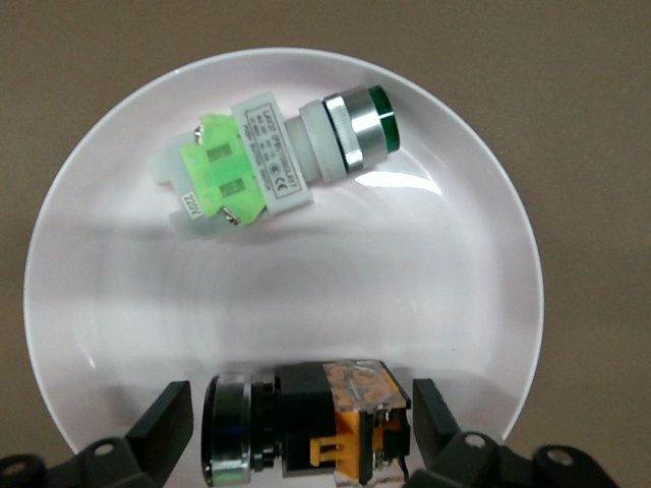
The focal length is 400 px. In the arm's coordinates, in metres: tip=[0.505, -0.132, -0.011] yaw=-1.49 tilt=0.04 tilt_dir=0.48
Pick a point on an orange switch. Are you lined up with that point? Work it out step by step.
Orange switch: pixel (326, 408)
Going straight down, the gripper lands at: (301, 388)
Error right in the image ≈ 0.011 m
Error up in the image ≈ 0.009 m (measured parallel to the ground, though from here the point appears below the landing spot)
Image right, in the arm's axes = (cos(yaw), sin(yaw)) = (cos(-1.49), sin(-1.49)) = (0.081, -0.997)
Image up, in the arm's axes = (-sin(yaw), cos(yaw)) = (0.997, 0.081)
Move = error right × image right + error up × image up = 0.011 × (0.081, -0.997) + 0.009 × (0.997, 0.081) = (0.010, -0.010) m
Target = tip + move = (0.505, -0.132) + (0.010, -0.010) = (0.515, -0.142) m
Distance to move = √(0.010² + (-0.010)²) = 0.014 m
Lined up (within 0.02 m)? 0.014 < 0.02, so yes
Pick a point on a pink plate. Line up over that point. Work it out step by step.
Pink plate: pixel (122, 305)
Going straight down, the gripper lands at: (301, 388)
Error right in the image ≈ -0.070 m
Error up in the image ≈ 0.037 m
Image right, in the arm's axes = (cos(yaw), sin(yaw)) = (cos(-1.49), sin(-1.49)) = (0.081, -0.997)
Image up, in the arm's axes = (-sin(yaw), cos(yaw)) = (0.997, 0.081)
Move = error right × image right + error up × image up = -0.070 × (0.081, -0.997) + 0.037 × (0.997, 0.081) = (0.031, 0.073) m
Target = tip + move = (0.505, -0.132) + (0.031, 0.073) = (0.536, -0.059) m
Distance to move = √(0.031² + 0.073²) = 0.079 m
Lined up already (within 0.02 m)? 0.079 ≥ 0.02, so no
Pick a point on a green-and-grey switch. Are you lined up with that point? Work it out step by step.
Green-and-grey switch: pixel (271, 164)
Going straight down, the gripper lands at: (301, 388)
Error right in the image ≈ -0.006 m
Error up in the image ≈ 0.088 m
Image right, in the arm's axes = (cos(yaw), sin(yaw)) = (cos(-1.49), sin(-1.49)) = (0.081, -0.997)
Image up, in the arm's axes = (-sin(yaw), cos(yaw)) = (0.997, 0.081)
Move = error right × image right + error up × image up = -0.006 × (0.081, -0.997) + 0.088 × (0.997, 0.081) = (0.087, 0.013) m
Target = tip + move = (0.505, -0.132) + (0.087, 0.013) = (0.592, -0.119) m
Distance to move = √(0.087² + 0.013²) = 0.088 m
Lined up (within 0.02 m)? 0.088 ≥ 0.02, so no
